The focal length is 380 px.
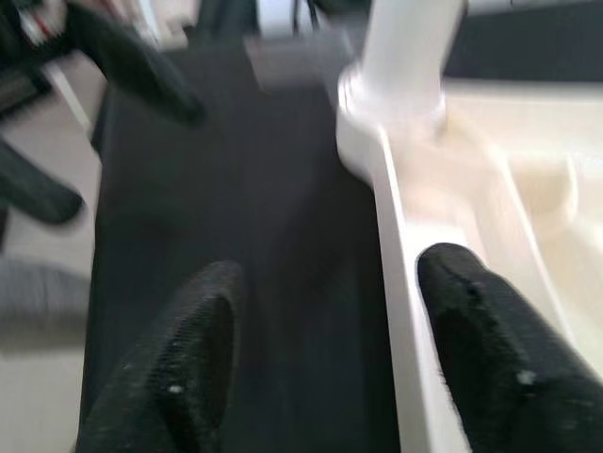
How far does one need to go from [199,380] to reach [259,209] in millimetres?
180

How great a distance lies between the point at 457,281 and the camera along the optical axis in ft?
0.25

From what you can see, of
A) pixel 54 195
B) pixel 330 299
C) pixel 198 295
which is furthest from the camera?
pixel 330 299

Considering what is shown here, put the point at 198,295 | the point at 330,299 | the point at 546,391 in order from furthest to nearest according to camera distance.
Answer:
the point at 330,299 → the point at 198,295 → the point at 546,391

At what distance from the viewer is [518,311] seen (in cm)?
6.7

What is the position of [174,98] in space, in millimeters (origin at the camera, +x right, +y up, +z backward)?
(-58, 56, -174)

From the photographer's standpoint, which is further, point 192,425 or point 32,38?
point 32,38

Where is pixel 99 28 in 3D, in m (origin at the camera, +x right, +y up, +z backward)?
(-0.088, 0.084, -0.165)

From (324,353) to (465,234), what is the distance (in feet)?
0.36

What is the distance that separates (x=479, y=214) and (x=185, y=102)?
17.5 cm

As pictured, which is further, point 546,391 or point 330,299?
point 330,299

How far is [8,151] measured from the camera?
141mm

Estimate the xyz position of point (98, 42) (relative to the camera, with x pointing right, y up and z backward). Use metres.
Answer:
(-0.091, 0.080, -0.170)

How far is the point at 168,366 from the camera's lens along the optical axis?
6.1 centimetres

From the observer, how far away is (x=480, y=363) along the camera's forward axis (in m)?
0.07

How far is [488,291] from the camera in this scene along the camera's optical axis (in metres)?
0.07

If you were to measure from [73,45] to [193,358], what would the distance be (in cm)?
17.6

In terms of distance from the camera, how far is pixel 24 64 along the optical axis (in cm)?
17.2

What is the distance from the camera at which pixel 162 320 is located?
0.234ft

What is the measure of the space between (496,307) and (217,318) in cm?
5.2

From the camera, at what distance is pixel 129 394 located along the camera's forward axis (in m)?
0.06

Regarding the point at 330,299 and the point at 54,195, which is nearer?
the point at 54,195
